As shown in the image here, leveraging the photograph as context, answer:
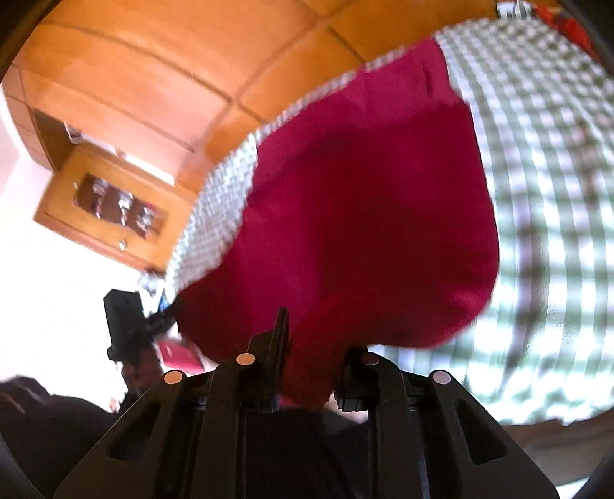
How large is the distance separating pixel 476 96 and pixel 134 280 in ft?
8.70

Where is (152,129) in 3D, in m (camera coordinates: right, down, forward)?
(-0.657, -0.538, 0.740)

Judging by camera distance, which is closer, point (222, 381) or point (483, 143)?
point (222, 381)

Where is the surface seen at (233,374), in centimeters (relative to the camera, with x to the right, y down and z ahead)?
(-2.4, 3.9, 6.8)

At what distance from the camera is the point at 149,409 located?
1.90 inches

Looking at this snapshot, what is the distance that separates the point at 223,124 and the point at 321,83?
393 millimetres

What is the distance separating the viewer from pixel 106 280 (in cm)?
173.4

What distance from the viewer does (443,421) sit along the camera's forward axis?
4.5 cm

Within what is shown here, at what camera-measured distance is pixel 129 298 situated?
321mm

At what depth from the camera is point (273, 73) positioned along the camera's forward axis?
0.48 m

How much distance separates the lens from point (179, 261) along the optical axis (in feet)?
2.71

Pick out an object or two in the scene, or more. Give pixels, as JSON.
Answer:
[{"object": "small glass-fronted door", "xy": [115, 204]}, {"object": "green-and-white checked cloth", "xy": [545, 184]}]

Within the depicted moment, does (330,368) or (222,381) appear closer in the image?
(222,381)

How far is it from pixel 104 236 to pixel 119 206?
1.182 ft

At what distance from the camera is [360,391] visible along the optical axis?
69 millimetres

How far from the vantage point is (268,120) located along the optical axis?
0.66 metres

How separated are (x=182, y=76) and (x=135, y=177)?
203.7 cm

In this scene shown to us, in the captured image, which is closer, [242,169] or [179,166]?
[242,169]
